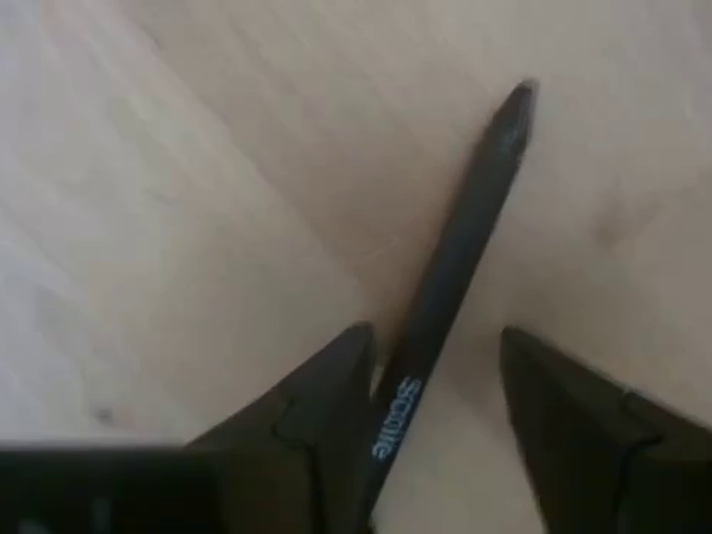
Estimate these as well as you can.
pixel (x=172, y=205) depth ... 11 cm
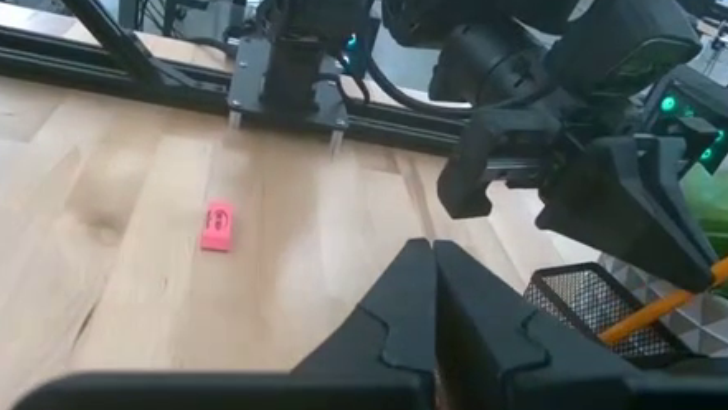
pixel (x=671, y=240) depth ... 24 cm
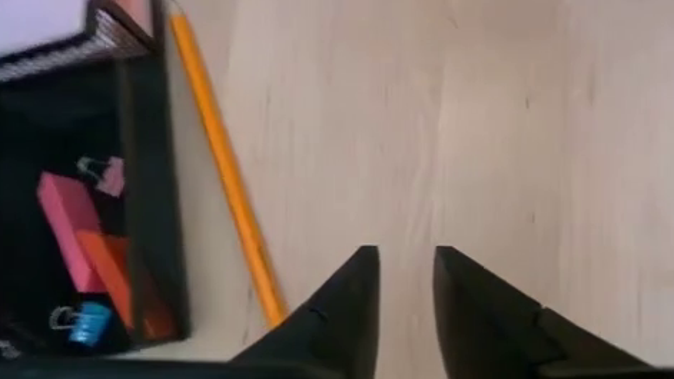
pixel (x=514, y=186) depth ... 17 cm
